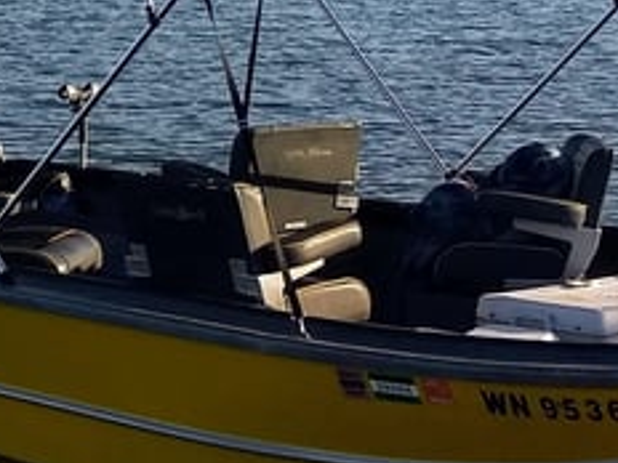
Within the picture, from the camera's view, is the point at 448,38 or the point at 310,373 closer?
the point at 310,373

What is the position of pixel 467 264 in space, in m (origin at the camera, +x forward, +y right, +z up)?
(8.64, 0.65, -0.14)

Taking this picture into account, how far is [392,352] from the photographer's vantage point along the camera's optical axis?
24.0 feet

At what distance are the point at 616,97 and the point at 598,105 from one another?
0.48 meters

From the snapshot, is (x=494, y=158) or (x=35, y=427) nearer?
(x=35, y=427)

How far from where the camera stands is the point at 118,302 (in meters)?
8.15

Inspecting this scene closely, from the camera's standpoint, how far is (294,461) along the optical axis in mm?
7832

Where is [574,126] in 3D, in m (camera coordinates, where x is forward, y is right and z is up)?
(18.53, 2.35, 0.93)

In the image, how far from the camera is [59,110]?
1943 cm

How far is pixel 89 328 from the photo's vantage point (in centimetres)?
825

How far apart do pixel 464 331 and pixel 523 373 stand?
1566mm

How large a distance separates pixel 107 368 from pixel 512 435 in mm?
1870

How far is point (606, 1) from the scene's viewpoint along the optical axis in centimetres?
3153

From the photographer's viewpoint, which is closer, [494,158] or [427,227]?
[427,227]

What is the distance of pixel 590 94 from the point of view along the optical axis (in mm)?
20258

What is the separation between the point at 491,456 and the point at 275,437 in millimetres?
917

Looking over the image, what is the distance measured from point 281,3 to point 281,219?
20877 mm

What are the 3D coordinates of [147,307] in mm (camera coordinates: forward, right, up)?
(8047, -613, -289)

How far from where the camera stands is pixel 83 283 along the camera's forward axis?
8.33 m

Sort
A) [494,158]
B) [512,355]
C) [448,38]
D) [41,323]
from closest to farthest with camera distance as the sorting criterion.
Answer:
[512,355], [41,323], [494,158], [448,38]

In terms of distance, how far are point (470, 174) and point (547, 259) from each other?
1.26m

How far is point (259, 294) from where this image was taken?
851 cm

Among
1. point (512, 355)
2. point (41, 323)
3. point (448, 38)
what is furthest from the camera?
point (448, 38)
